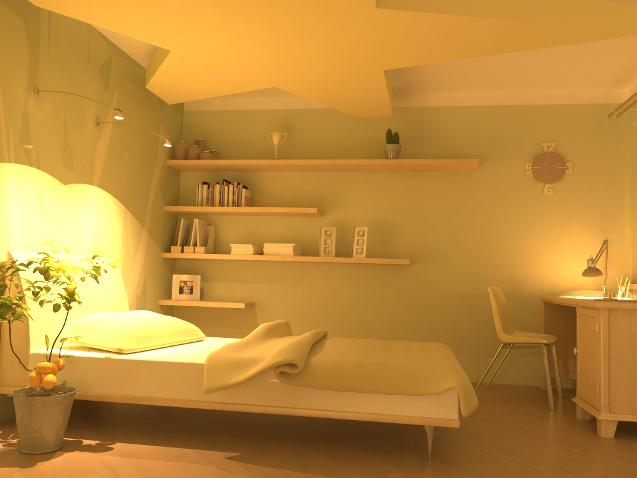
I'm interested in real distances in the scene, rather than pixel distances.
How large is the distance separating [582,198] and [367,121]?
1.87 meters

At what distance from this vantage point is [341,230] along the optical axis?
15.6 ft

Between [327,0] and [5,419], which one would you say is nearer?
[327,0]

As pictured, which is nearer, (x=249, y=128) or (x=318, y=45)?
(x=318, y=45)

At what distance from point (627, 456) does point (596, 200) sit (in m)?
2.39

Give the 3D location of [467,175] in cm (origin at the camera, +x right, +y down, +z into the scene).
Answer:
(125, -53, 463)

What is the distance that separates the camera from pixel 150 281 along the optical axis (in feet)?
14.8

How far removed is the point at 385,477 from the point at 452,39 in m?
2.29

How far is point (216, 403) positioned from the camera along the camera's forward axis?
2585 mm

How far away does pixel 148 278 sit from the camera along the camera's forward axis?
14.7 feet

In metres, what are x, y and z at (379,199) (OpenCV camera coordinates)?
(0.52, -0.34, 4.73)

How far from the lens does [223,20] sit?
2936 millimetres

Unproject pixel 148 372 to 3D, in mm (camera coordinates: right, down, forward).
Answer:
(-818, 642, 2653)

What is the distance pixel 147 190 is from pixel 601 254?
3.56 metres

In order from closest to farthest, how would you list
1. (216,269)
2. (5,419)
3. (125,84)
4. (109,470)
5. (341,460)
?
(109,470), (341,460), (5,419), (125,84), (216,269)

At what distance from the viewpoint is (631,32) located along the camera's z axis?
9.59 ft

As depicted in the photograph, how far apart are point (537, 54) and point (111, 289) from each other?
331cm

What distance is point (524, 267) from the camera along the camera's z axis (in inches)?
177

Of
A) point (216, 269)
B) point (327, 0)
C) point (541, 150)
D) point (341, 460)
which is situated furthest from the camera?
point (216, 269)

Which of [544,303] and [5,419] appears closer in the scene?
[5,419]

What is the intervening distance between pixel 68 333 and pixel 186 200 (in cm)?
226

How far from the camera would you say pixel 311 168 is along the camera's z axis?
473cm

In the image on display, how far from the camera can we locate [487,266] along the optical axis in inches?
179
